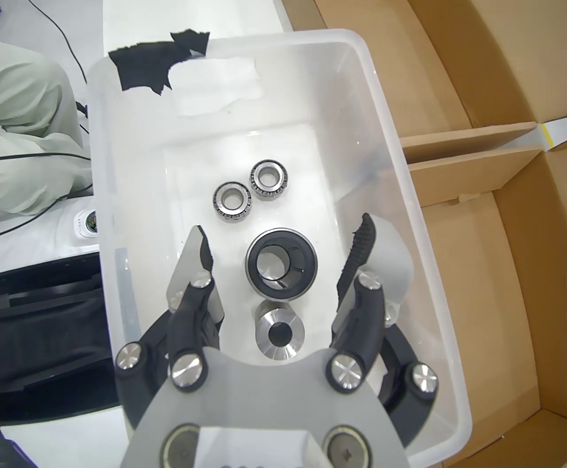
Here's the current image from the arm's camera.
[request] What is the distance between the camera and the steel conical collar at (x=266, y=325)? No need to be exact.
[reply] The steel conical collar at (x=266, y=325) is at a depth of 0.16 m.
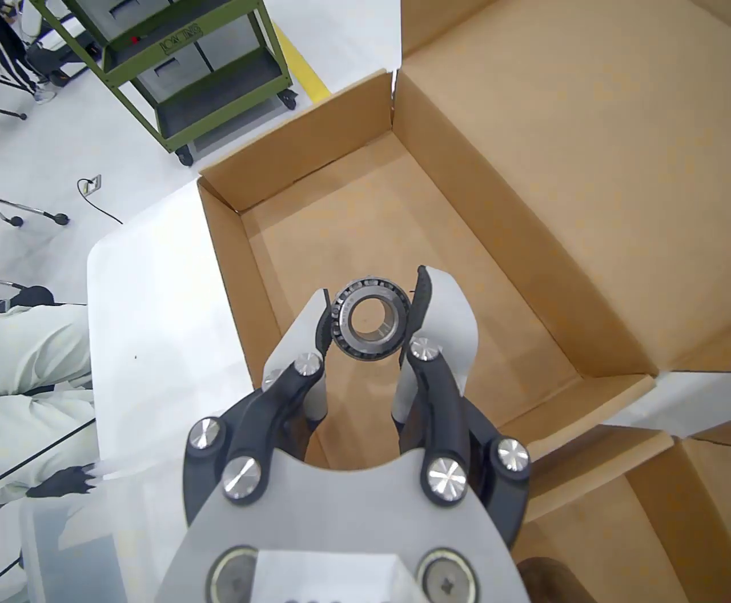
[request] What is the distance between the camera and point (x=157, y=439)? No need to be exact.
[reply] Point (x=157, y=439) is at a depth of 0.25 m.
